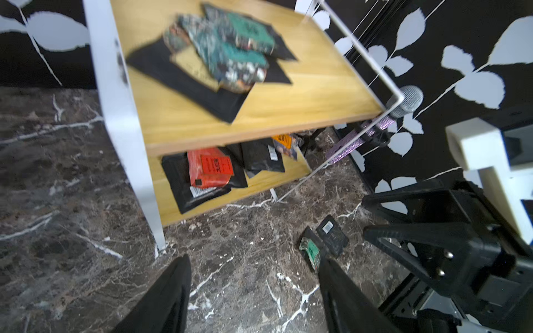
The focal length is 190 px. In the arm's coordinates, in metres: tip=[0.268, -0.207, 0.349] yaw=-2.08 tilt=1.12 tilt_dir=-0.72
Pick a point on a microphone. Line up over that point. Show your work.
Microphone: pixel (411, 91)
Spot straight below the gripper: (191, 292)
Gap right in the picture ≈ 0.300 m
Gap up in the picture ≈ 0.284 m
Picture right, in the arm's axes = (cos(yaw), sin(yaw)) = (cos(-2.08), sin(-2.08)) = (-0.487, -0.873)
Picture up, in the arm's axes = (-sin(yaw), cos(yaw)) = (0.873, -0.487)
Move = gap right * picture right + gap up * picture up = 0.300 * (-0.487, -0.873) + 0.284 * (0.873, -0.487) = (0.102, -0.400) m
Target = tip + move = (0.268, -0.207) + (0.102, -0.400) = (0.370, -0.607) m
Distance to move = sqrt(0.102^2 + (-0.400)^2) = 0.413 m
Already lined up (within 0.02 m)? 0.413 >= 0.02, so no
